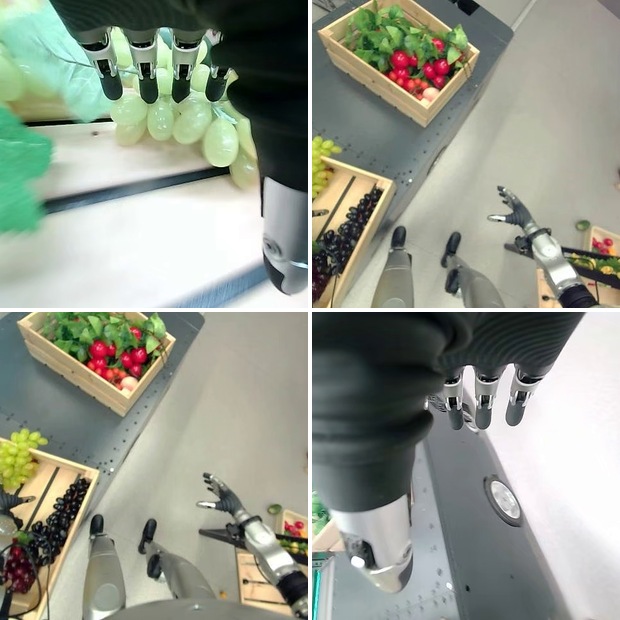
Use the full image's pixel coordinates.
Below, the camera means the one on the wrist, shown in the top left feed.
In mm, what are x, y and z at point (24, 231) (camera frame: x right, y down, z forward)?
(-72, 44, 134)

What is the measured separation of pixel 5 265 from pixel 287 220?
138 millimetres

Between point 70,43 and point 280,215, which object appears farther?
point 70,43

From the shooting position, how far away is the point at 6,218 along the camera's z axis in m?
0.123

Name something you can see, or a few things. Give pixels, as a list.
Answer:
- green grapes (184, 120)

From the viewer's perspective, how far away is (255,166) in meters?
0.174

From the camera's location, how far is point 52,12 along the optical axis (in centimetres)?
16.2

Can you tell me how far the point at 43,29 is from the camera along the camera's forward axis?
0.517 ft

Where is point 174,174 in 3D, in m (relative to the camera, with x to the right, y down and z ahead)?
(0.017, 0.017, 0.185)

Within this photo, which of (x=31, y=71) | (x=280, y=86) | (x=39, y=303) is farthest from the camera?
(x=31, y=71)

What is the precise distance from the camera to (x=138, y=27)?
0.080 metres

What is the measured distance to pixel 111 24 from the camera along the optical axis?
82 mm

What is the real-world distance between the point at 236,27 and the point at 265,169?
0.125 ft

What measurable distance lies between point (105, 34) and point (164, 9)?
0.154ft

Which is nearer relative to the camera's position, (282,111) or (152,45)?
(282,111)

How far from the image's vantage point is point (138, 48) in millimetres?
130

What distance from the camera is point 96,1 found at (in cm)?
7.3
